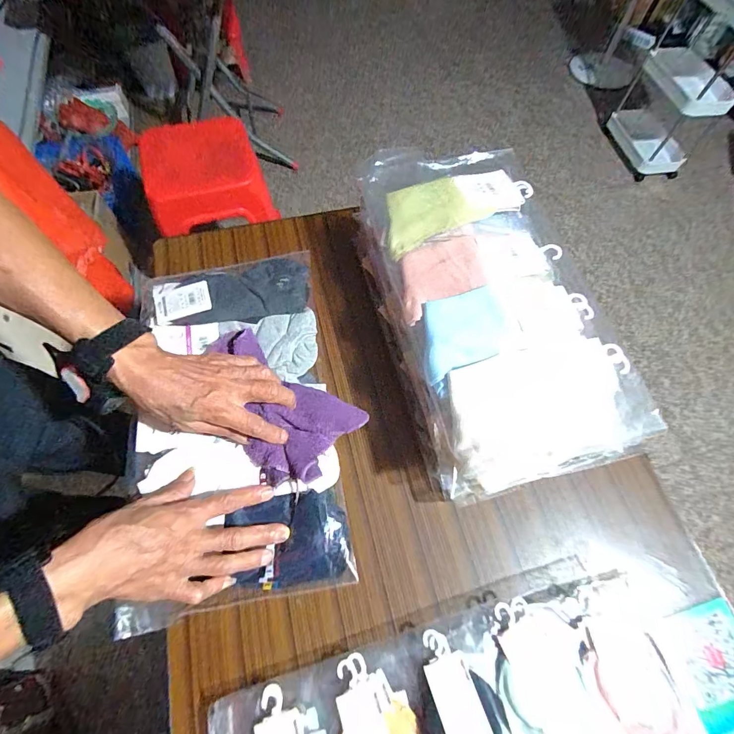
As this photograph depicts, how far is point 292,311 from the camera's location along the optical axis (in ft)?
1.708

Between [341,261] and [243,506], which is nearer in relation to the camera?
[243,506]

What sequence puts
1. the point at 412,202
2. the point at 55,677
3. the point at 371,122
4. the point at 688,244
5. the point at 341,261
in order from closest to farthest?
the point at 412,202, the point at 341,261, the point at 55,677, the point at 688,244, the point at 371,122

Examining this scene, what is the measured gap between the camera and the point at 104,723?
892 mm

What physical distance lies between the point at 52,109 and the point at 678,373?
8.614 feet

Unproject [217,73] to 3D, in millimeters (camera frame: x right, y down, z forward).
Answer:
(-703, -1385, 1765)

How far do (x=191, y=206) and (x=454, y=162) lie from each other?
33.56 inches

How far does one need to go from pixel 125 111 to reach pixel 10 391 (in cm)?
181.4

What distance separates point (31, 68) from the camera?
1211mm

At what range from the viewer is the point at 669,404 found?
4.330 feet

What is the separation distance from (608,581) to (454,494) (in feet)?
0.602

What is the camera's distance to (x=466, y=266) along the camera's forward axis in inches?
17.70

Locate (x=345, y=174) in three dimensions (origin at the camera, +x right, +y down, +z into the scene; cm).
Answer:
(-10.5, -93.4, 181.4)

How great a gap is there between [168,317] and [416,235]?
35.1 cm

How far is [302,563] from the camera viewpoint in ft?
1.292

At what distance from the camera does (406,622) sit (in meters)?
0.390

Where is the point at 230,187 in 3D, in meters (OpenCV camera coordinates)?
(-0.383, -0.504, 1.048)

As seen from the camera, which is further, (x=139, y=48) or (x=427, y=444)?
(x=139, y=48)

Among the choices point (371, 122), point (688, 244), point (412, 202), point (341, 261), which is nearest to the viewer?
point (412, 202)

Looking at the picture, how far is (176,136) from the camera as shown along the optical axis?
1124 millimetres

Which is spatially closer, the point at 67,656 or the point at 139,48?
the point at 67,656

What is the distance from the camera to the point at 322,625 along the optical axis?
390 mm

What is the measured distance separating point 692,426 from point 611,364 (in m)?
1.233
